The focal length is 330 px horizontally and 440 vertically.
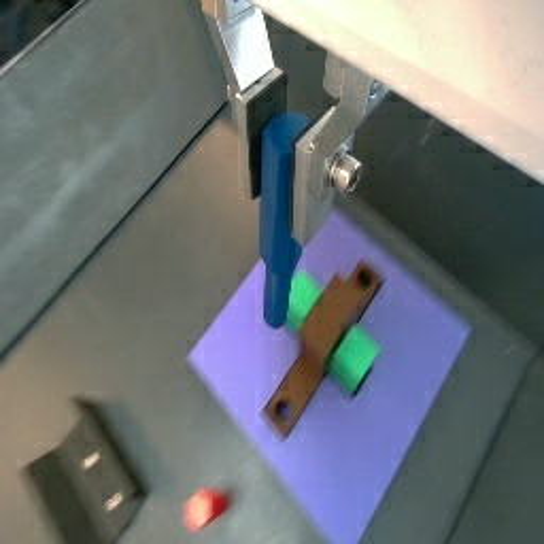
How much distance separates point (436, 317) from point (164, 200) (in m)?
0.410

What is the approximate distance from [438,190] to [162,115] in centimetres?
41.9

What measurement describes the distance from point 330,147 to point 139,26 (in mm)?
528

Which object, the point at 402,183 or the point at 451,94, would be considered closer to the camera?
the point at 451,94

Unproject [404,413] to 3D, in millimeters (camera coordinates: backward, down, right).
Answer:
(-346, 112, 146)

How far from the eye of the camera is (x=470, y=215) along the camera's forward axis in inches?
15.34

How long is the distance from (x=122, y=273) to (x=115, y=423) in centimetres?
16.4

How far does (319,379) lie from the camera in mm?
355

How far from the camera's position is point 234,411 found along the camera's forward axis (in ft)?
1.195

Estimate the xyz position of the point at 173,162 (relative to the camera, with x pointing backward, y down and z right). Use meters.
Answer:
(-0.554, -0.137, -0.156)

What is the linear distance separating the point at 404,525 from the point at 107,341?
16.24 inches

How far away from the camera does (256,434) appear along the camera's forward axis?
354 millimetres

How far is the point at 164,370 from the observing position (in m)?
0.443

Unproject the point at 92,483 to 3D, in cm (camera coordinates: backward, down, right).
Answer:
(-39.8, 19.3, -21.1)

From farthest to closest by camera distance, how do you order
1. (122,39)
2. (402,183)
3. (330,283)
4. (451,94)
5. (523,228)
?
(122,39), (402,183), (523,228), (330,283), (451,94)

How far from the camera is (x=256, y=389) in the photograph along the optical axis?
0.370 m

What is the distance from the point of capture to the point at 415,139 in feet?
1.304

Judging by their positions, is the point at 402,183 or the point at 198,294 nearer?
the point at 402,183

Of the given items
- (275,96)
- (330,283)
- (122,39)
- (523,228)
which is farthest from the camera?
(122,39)

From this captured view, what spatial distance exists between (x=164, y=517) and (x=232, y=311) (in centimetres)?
19.7

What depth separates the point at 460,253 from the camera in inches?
16.47

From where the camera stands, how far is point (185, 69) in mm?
549

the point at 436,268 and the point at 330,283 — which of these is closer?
the point at 330,283
